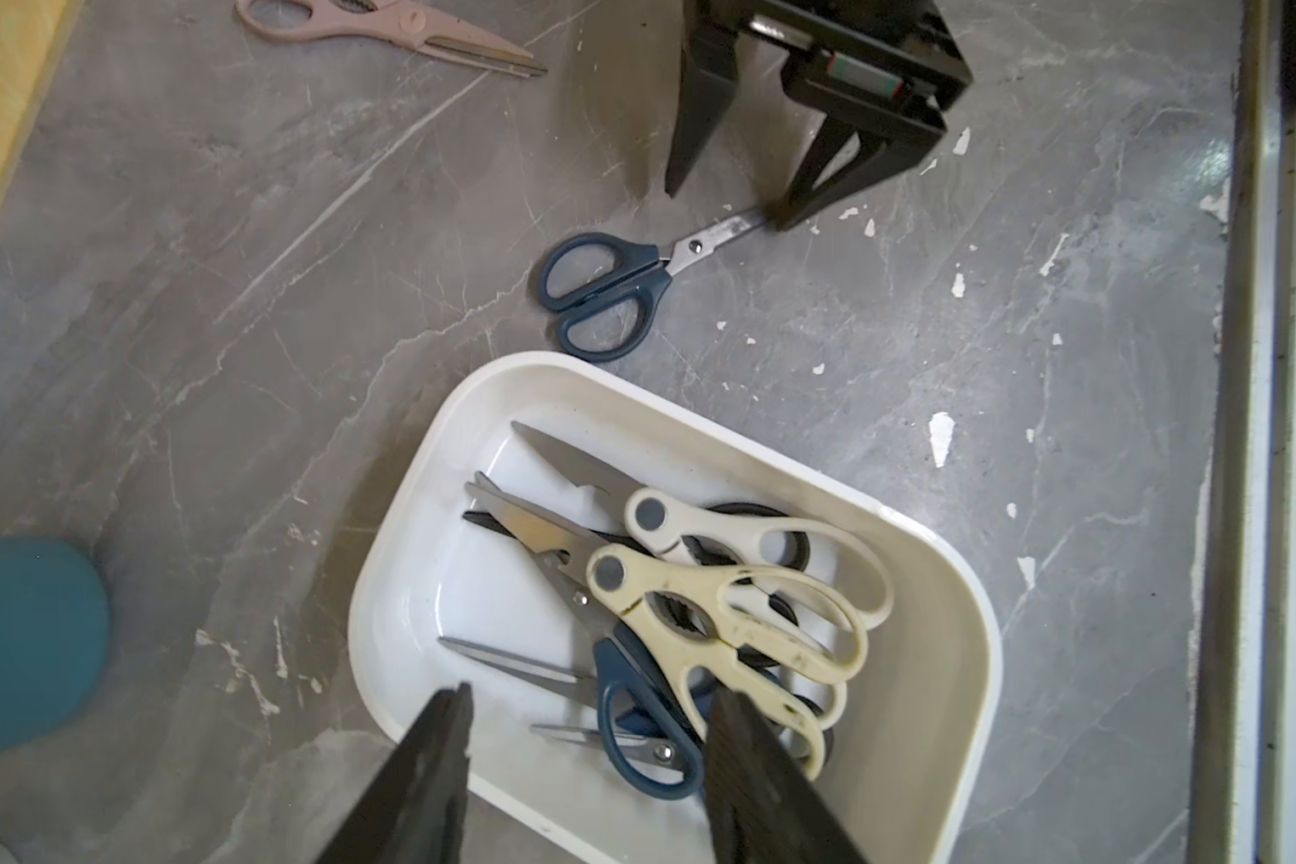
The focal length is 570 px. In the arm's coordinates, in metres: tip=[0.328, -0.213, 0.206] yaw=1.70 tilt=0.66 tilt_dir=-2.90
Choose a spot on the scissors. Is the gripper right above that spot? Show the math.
Scissors: at (380, 14)
Spot straight below the gripper: (615, 586)
Error right in the picture ≈ -0.140 m
Error up in the picture ≈ 0.316 m
Picture right, in the arm's axes = (cos(yaw), sin(yaw)) = (cos(1.70), sin(1.70)) = (-0.129, 0.992)
Picture up, in the arm's axes = (-sin(yaw), cos(yaw)) = (-0.992, -0.129)
Move = error right * picture right + error up * picture up = -0.140 * (-0.129, 0.992) + 0.316 * (-0.992, -0.129) = (-0.295, -0.180) m
Goal = tip + move = (0.328, -0.213) + (-0.295, -0.180) = (0.033, -0.393) m
Length of the move = sqrt((-0.295)^2 + (-0.180)^2) = 0.346 m
Lined up (within 0.02 m)? 0.346 >= 0.02, so no
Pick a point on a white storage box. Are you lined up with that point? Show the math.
White storage box: at (448, 579)
Spot straight below the gripper: (615, 586)
Error right in the picture ≈ -0.088 m
Error up in the picture ≈ 0.000 m
Picture right, in the arm's axes = (cos(yaw), sin(yaw)) = (cos(1.70), sin(1.70)) = (-0.129, 0.992)
Picture up, in the arm's axes = (-sin(yaw), cos(yaw)) = (-0.992, -0.129)
Move = error right * picture right + error up * picture up = -0.088 * (-0.129, 0.992) + 0.000 * (-0.992, -0.129) = (0.011, -0.087) m
Goal = tip + move = (0.328, -0.213) + (0.011, -0.087) = (0.339, -0.300) m
Length of the move = sqrt(0.011^2 + (-0.087)^2) = 0.088 m
Lined up (within 0.02 m)? 0.088 >= 0.02, so no
